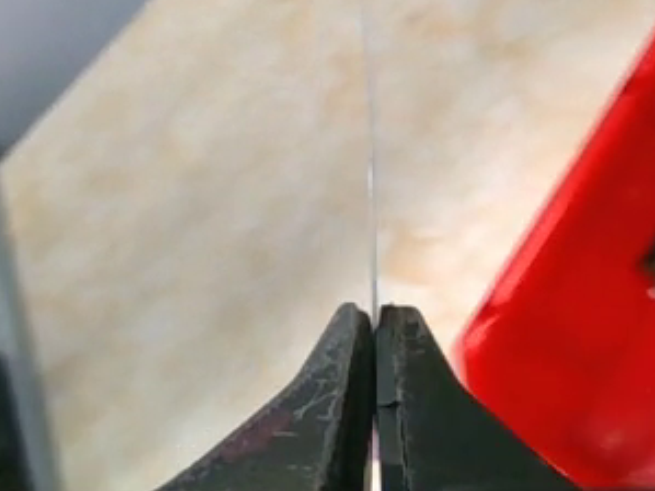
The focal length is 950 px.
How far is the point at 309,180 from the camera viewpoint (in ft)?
1.652

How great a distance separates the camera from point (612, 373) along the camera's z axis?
349mm

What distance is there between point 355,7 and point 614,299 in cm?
25.9

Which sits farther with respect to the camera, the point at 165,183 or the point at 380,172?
the point at 165,183

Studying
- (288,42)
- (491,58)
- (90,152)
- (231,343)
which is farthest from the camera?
(90,152)

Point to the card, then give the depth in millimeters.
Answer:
(373, 141), 483 millimeters

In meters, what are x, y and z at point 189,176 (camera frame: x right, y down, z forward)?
(-0.081, -0.042, 0.572)

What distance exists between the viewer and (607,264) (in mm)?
329

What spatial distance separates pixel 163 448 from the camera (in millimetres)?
506

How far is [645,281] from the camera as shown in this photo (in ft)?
1.120

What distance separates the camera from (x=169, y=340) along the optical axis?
20.88 inches

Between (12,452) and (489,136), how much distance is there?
33.4 cm

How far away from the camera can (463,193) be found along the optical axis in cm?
43.4

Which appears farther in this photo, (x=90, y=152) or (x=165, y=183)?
(x=90, y=152)

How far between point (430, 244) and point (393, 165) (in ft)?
0.172

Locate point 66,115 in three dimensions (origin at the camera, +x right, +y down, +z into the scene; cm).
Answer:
(-18.3, -9.3, 68.4)

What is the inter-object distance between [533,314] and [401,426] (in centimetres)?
23.2

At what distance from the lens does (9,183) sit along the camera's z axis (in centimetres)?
70.1
